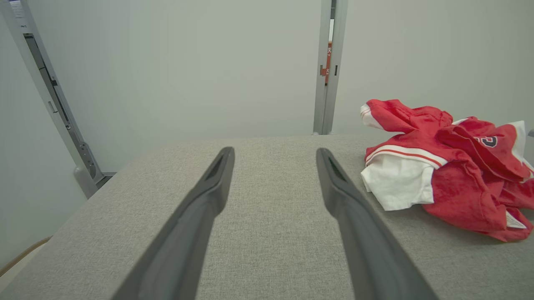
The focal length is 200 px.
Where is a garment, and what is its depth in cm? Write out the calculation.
Position in the image: (450, 174)
Endpoints: (438, 217), (454, 121)
Span in the image = sqrt((454 - 438)^2 + (217 - 121)^2) = 97 px
True span: about 11.8 cm
Distance = focal length * true span / span in the image = 200 * 11.8 / 97 = 24.3 cm
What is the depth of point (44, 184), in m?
0.524
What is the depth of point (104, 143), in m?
0.831
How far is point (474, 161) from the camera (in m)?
0.231
